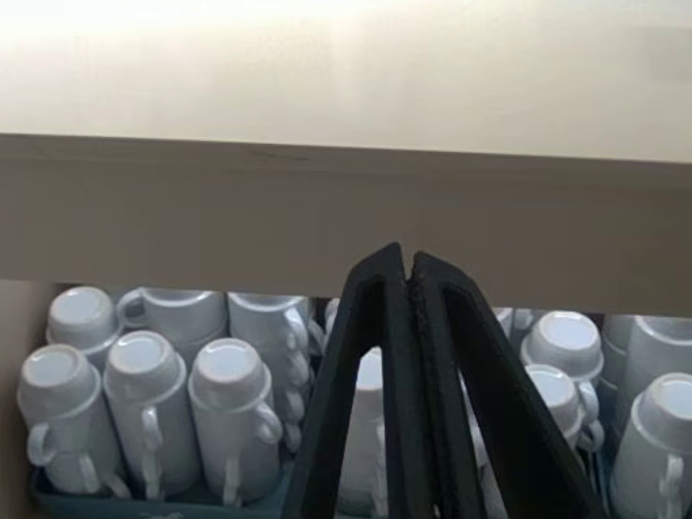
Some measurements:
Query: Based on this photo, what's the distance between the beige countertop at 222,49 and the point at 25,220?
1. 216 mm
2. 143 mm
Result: 2. 143 mm
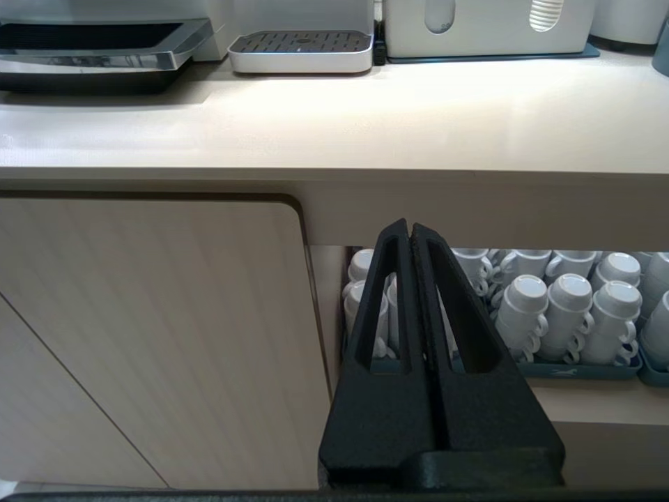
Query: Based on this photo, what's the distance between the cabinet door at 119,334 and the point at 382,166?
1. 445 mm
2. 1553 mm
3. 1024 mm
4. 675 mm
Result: 1. 445 mm
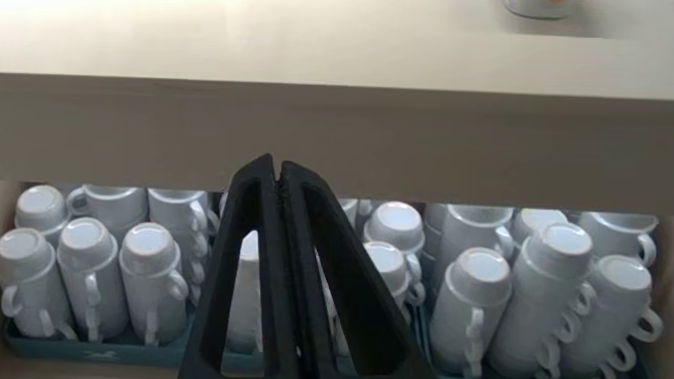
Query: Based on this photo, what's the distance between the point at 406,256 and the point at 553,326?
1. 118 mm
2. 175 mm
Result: 2. 175 mm
